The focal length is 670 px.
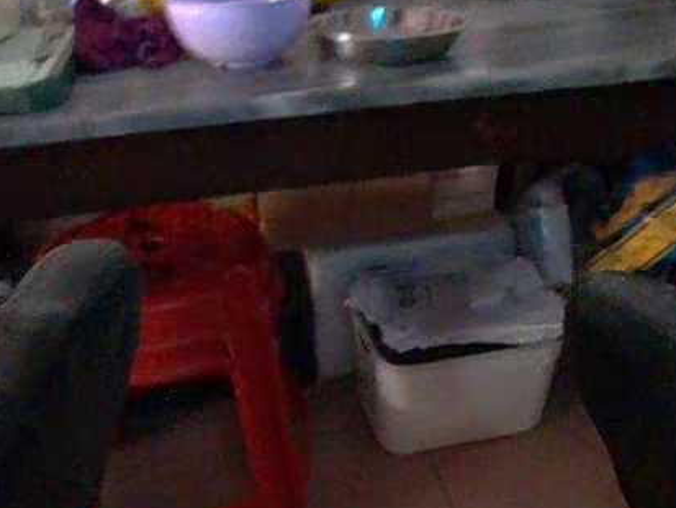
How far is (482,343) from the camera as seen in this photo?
1017mm

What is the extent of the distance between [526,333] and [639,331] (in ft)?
3.181

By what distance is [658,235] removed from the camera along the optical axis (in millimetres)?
1034

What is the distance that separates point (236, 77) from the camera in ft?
1.913

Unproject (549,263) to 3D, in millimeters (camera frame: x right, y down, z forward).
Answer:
(361, 15, 1149)

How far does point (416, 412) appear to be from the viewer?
3.504 ft

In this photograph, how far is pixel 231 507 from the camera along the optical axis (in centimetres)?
87.9

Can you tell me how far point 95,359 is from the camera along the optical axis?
0.262ft

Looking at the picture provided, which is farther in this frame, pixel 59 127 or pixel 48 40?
pixel 48 40

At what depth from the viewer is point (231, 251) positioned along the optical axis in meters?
0.826

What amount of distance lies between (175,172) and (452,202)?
0.724m

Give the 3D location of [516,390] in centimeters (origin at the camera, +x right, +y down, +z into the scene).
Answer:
(28.8, 22.1, 108.7)

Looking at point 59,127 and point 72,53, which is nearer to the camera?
point 59,127

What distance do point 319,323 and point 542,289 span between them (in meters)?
0.385

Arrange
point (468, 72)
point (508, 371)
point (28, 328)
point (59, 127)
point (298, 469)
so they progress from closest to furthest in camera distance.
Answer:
1. point (28, 328)
2. point (59, 127)
3. point (468, 72)
4. point (298, 469)
5. point (508, 371)

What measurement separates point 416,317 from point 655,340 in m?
0.954

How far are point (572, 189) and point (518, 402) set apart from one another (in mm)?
400

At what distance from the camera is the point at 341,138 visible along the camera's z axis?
586 millimetres

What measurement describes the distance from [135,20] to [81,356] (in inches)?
26.40

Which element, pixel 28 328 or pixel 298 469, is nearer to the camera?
pixel 28 328

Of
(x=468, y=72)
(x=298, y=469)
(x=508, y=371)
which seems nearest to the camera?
(x=468, y=72)

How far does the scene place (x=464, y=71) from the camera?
1.918 feet

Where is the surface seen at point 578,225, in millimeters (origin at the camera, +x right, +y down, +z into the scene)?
(423, -51, 1179)
